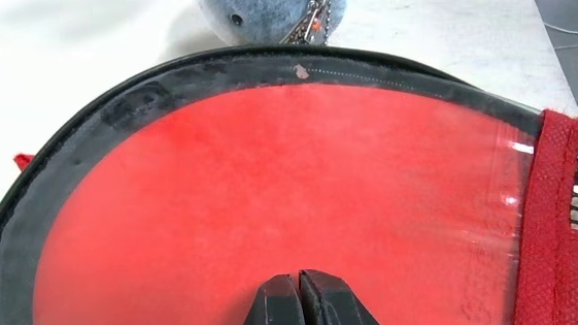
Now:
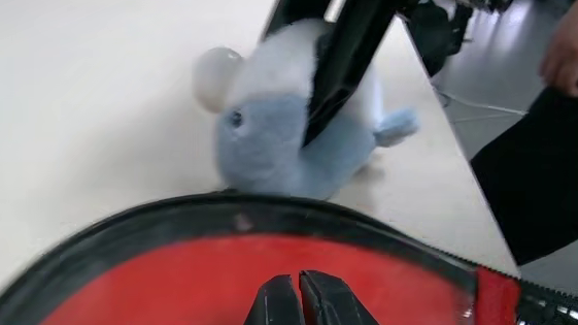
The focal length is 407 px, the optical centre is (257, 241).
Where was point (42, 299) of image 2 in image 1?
[111, 129]
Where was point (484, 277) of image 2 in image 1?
[548, 118]
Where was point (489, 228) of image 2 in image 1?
[561, 92]
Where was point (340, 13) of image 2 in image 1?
out of view
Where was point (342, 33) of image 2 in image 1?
out of view
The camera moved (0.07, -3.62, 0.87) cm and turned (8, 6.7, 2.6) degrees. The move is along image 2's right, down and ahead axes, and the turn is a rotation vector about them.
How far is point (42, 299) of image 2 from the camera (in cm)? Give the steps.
In image 1: (111, 129)
Lens distortion: small
With the camera's turn undone = (111, 129) rotated by (-8, -6.7, -2.6) degrees = (56, 192)
Shift in y = 192 - 299 = -107 px
Pixels from centre = 192 - 241 = -49 px
Depth = (focal length * move down - pixels from centre * move ahead) / shift = (407 * (-3.62) - (-49) * 0.87) / (-107) = (-1473.34 - (-42.63)) / (-107) = -1430.71 / (-107) = 13.4 cm
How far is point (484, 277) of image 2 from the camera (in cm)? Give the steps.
In image 1: (548, 118)
Lens distortion: too large to triangulate
Estimated depth ~ 13.3 cm
